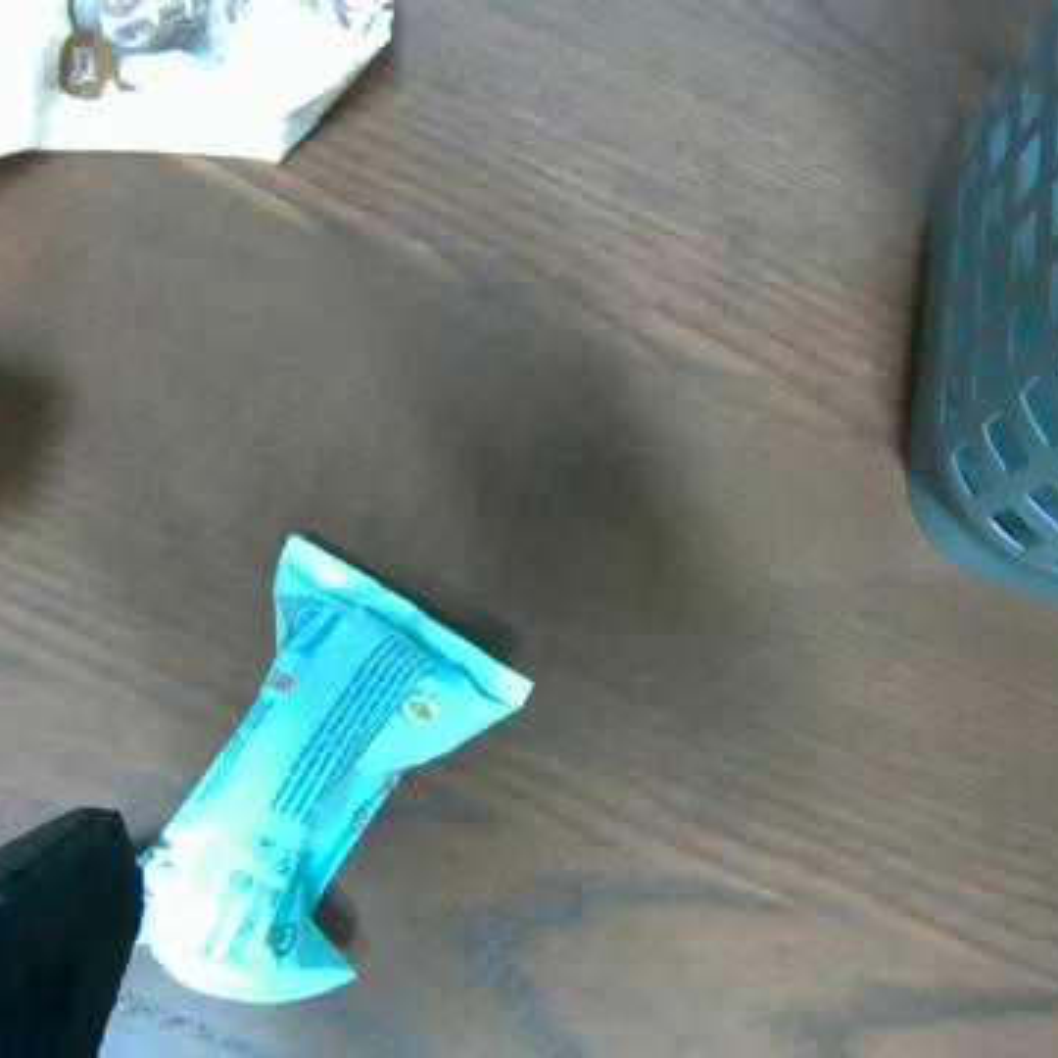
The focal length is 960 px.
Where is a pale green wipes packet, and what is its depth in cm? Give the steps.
Location: (383, 689)
Endpoints: (183, 980), (415, 605)
Size in pixels = √((415 - 183)² + (980 - 605)²) = 441 px
Real size ≈ 11.3 cm
Depth = focal length × real size / size in pixels = 960 × 11.3 / 441 = 24.6 cm
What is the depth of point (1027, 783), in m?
0.343
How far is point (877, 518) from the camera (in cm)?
36.7
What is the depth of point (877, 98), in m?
0.456
